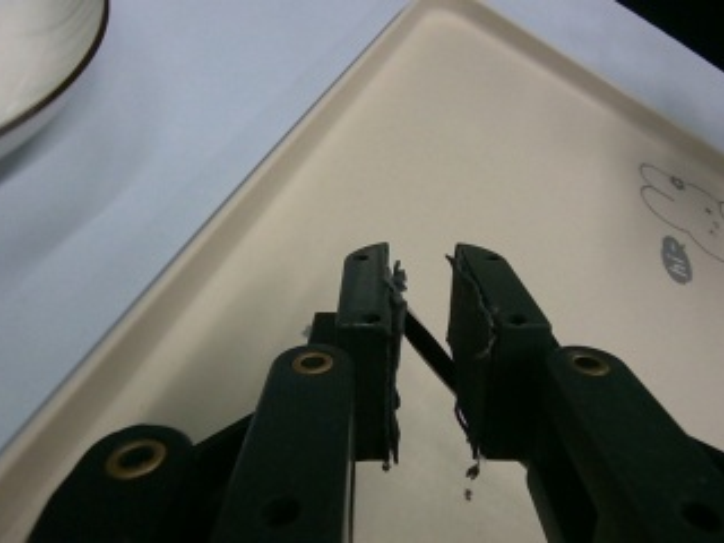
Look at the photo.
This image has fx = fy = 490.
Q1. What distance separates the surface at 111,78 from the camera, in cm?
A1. 17.6 cm.

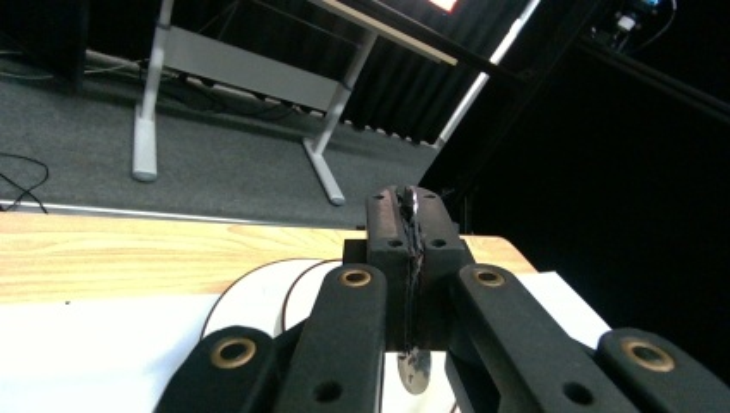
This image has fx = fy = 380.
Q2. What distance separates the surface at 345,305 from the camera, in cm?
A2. 6.6 cm.

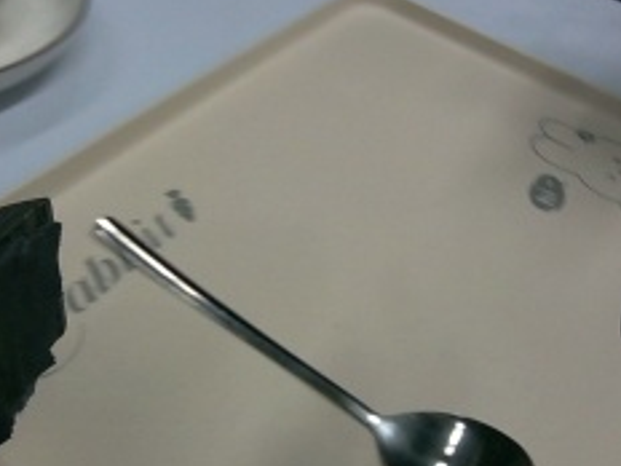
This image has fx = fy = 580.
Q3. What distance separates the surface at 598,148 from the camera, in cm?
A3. 35.1 cm.

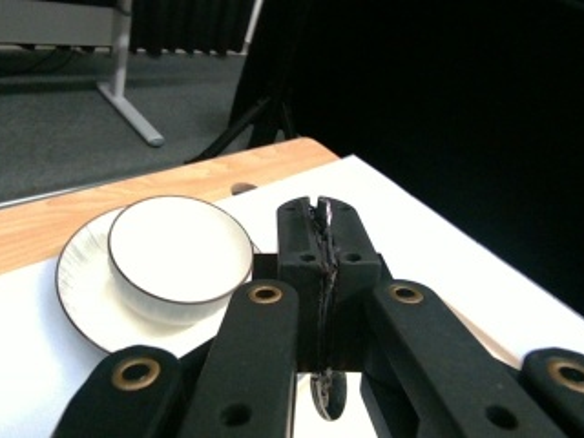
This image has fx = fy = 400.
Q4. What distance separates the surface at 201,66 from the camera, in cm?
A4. 236.3 cm.

